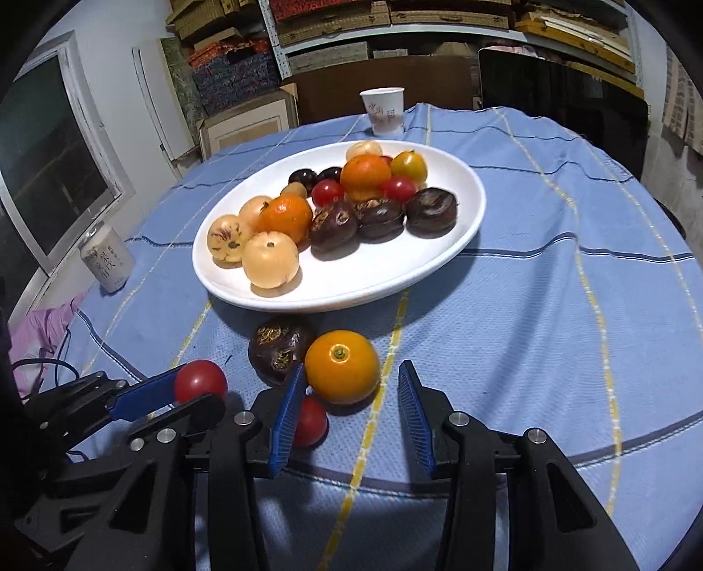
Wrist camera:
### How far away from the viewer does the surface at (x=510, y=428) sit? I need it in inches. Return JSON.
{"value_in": 4.2}

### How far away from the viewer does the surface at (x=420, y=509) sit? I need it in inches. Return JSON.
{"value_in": 3.7}

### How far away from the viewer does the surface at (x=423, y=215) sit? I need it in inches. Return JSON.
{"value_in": 7.3}

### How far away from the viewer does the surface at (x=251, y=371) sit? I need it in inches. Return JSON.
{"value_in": 6.3}

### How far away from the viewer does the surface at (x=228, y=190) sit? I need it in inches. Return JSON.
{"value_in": 14.6}

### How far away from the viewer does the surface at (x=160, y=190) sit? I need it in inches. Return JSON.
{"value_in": 43.3}

